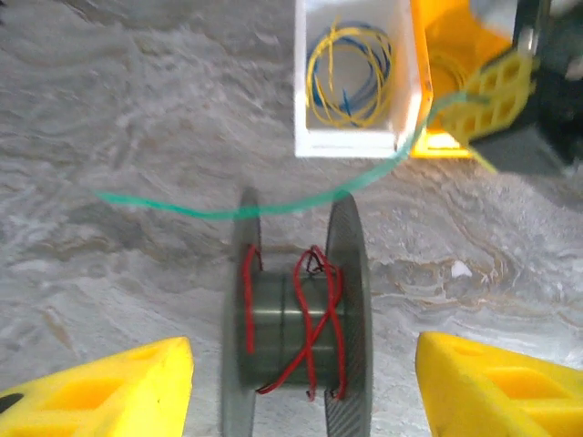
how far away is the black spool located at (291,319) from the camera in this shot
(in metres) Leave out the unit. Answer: 0.201
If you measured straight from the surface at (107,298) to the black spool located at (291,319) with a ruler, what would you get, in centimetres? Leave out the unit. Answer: 24.3
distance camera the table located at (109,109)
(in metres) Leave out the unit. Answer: 0.417
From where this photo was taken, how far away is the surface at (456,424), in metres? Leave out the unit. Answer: 0.072
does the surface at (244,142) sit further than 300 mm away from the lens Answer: yes
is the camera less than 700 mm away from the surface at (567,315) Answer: yes
